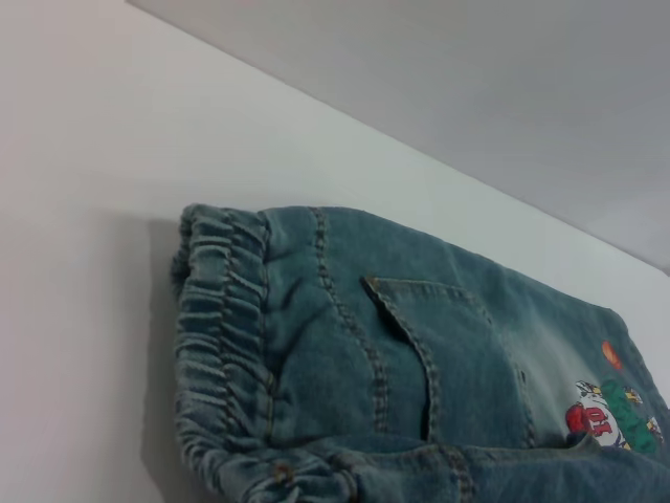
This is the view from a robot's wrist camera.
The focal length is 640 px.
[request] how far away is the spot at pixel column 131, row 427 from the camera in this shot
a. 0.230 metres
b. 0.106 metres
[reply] a
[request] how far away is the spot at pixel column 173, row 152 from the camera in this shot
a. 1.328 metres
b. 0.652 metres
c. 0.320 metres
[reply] c
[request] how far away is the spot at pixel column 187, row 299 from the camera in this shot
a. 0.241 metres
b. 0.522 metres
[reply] a
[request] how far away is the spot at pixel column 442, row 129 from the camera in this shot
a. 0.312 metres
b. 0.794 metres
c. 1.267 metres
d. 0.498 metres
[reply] d
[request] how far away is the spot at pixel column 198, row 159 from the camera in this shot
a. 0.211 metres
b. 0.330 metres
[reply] b
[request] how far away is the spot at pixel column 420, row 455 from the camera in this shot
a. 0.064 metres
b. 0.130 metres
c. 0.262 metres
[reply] c
